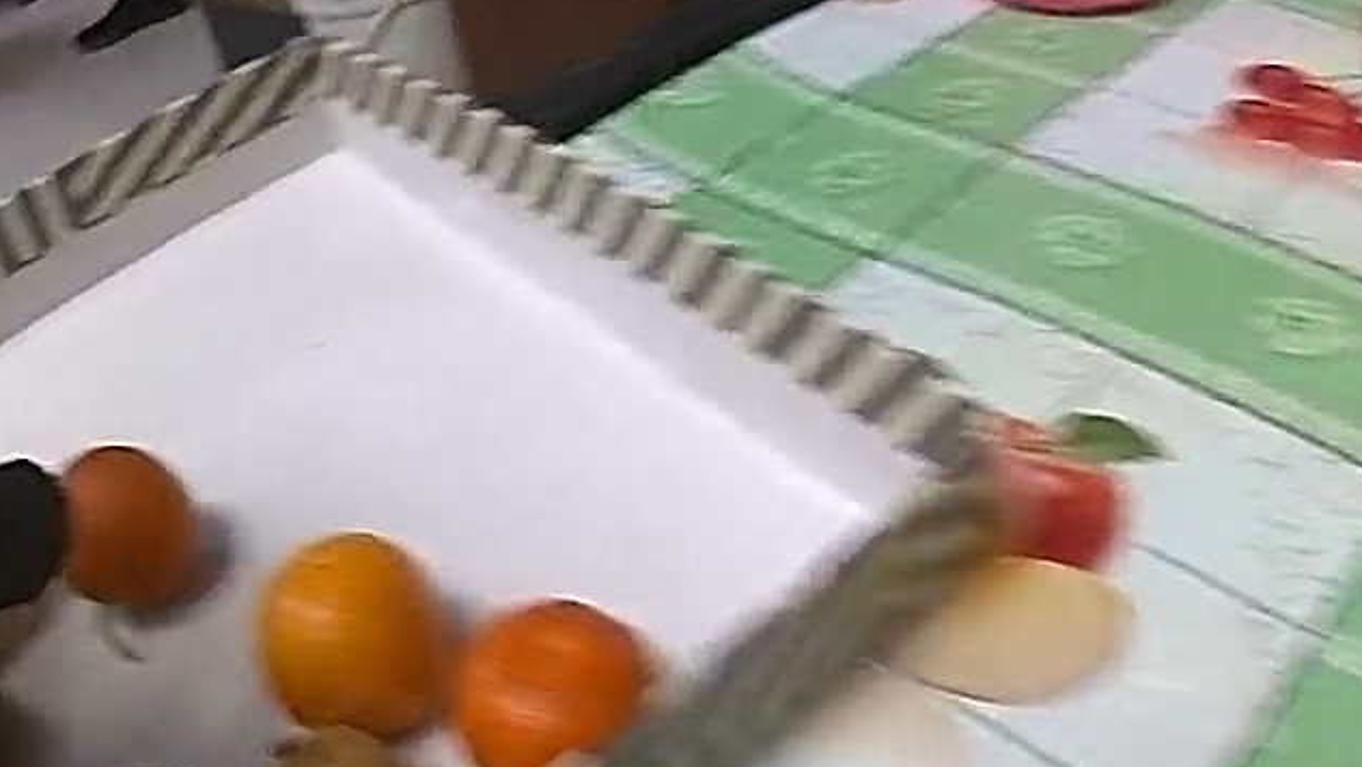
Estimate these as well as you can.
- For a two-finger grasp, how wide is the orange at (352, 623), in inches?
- 1.2in
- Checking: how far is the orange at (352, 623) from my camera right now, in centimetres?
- 20.0cm
